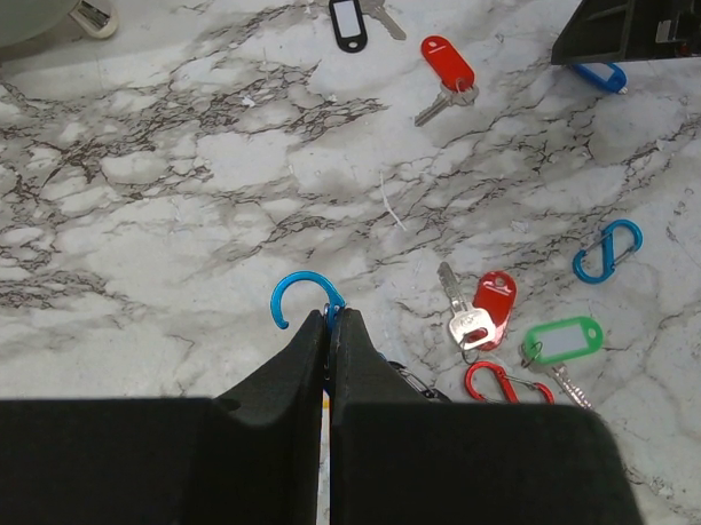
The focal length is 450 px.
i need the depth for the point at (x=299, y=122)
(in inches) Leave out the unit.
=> 11.5
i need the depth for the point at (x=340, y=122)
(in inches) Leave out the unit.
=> 11.6
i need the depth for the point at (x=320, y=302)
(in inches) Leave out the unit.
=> 10.3
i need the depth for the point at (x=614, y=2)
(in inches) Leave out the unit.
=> 9.4
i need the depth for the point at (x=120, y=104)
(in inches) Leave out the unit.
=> 11.5
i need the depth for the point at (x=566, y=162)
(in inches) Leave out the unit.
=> 11.6
